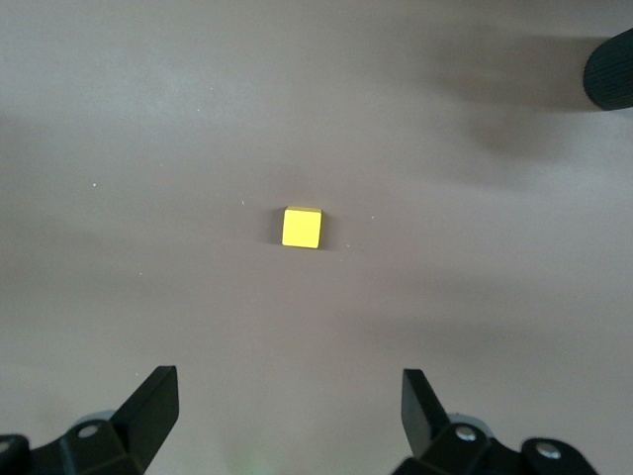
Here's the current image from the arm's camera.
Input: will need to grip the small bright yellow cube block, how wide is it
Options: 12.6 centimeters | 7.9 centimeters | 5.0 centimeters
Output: 5.0 centimeters
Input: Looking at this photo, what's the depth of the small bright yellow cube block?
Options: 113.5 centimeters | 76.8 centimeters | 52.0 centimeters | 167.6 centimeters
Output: 52.0 centimeters
